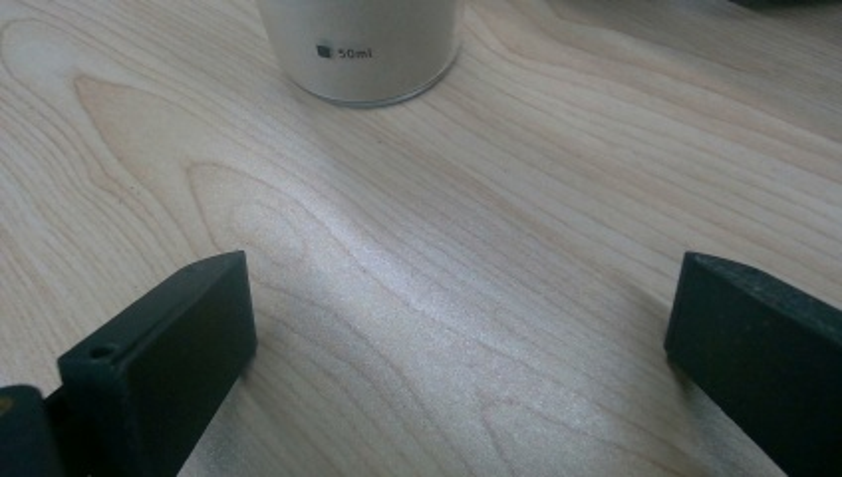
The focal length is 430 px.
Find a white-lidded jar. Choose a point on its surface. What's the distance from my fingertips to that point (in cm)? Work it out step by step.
Where the fingertips would meet: pixel (454, 263), depth: about 11.2 cm
White-lidded jar: pixel (364, 50), depth: about 11.1 cm
Forward = object depth - fingertip depth = 11.1 - 11.2 = -0.1 cm
Right of the fingertips: about -2.3 cm
Down from the fingertips: about -5.5 cm
Straight-line distance = sqrt(forward^2 + right^2 + down^2) = sqrt((-0.1)^2 + (-2.3)^2 + (-5.5)^2) = 6.0 cm
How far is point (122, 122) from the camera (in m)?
0.127
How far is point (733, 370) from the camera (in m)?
0.068
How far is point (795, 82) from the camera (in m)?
0.130
